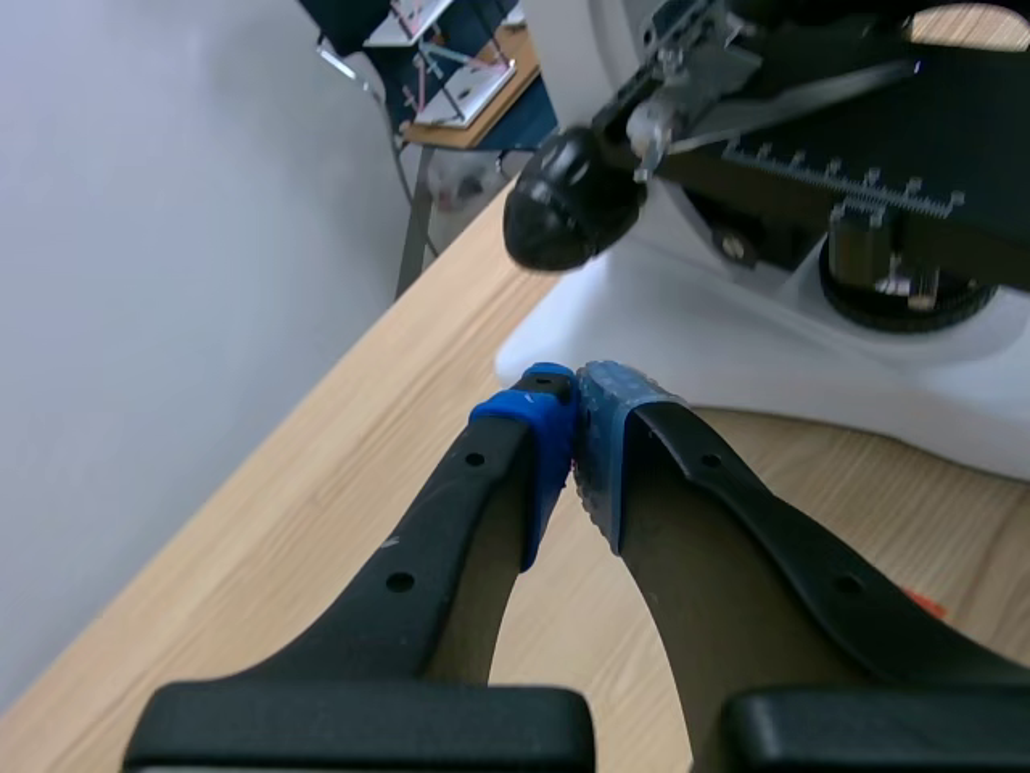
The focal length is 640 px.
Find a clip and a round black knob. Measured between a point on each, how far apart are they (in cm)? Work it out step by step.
Clip: at (815, 97), depth ≈ 17.2 cm
Round black knob: at (572, 200), depth ≈ 26.4 cm
Offset across the image ≈ 5.9 cm
Depth offset = 26.4 - 17.2 = 9.2 cm
Total distance = √(offset across the image² + depth offset²) = √(5.9² + 9.2²) = 10.9 cm
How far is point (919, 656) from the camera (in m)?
0.059
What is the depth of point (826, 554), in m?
0.073
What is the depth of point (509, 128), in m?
1.211
